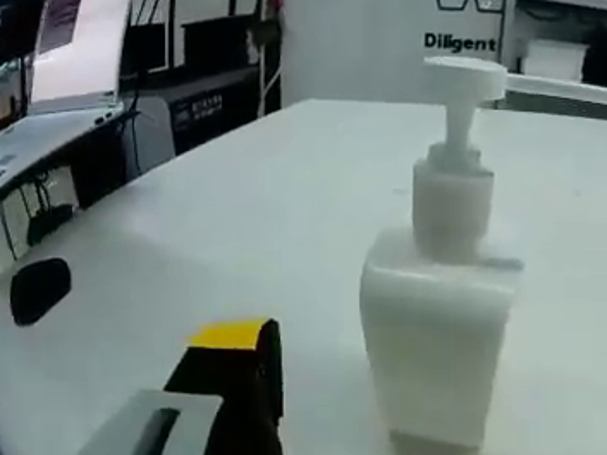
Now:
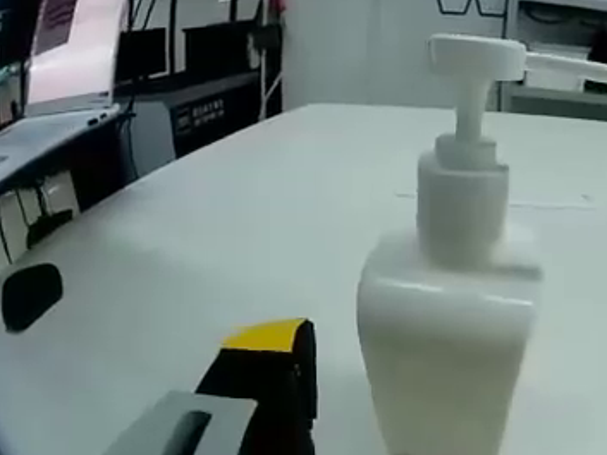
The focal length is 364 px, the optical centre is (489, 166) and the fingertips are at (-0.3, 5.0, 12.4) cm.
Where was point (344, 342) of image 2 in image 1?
[347, 326]
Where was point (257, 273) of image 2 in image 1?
[260, 266]
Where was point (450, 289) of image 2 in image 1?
[442, 279]
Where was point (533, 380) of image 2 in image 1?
[521, 364]
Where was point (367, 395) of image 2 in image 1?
[367, 374]
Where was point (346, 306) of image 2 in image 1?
[349, 294]
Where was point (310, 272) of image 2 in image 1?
[311, 265]
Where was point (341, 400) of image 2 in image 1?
[342, 380]
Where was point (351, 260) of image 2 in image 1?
[352, 253]
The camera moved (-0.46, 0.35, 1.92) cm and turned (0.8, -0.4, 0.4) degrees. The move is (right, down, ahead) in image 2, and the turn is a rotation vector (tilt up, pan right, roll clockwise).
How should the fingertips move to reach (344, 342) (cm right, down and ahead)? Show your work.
Match in image 1: (347, 326)
Lens distortion: too large to triangulate
Depth ≈ 21.9 cm
Right of the camera ≈ -10.2 cm
Down from the camera ≈ 12.3 cm
From the fingertips = (right, down, depth) - fingertips = (-10.2, 12.3, 21.9) - (-0.3, 5.0, 12.4) = (-9.9, 7.3, 9.5) cm
Would closing now pinch that exact spot? no
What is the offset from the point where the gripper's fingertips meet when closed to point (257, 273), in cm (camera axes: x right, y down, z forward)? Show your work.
Match in image 1: (260, 266)
Lens distortion: too large to triangulate
Depth ≈ 27.2 cm
Right of the camera ≈ -21.2 cm
Down from the camera ≈ 9.8 cm
From the fingertips = (right, down, depth) - fingertips = (-21.2, 9.8, 27.2) - (-0.3, 5.0, 12.4) = (-20.9, 4.8, 14.8) cm
Would closing now pinch that exact spot? no
